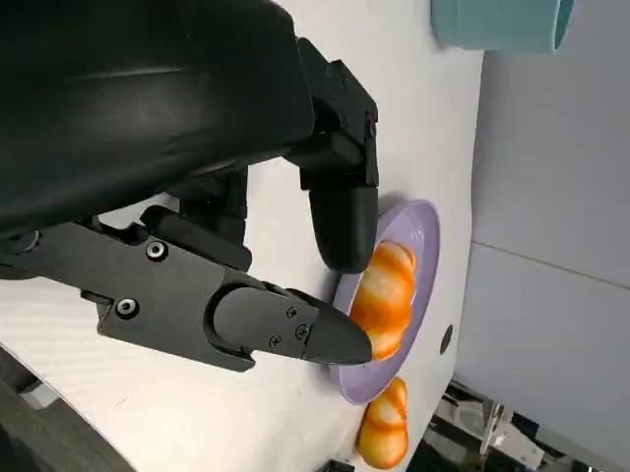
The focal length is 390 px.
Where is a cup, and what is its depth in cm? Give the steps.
Location: (497, 22)
Opposite edges: (431, 26), (567, 26)
Size in the image = 567 - 431 = 136 px
Real size ≈ 10.6 cm
Distance = focal length × real size / size in the image = 390 × 10.6 / 136 = 30.4 cm
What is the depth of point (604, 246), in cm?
50.2
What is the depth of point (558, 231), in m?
0.531
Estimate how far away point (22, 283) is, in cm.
13.3
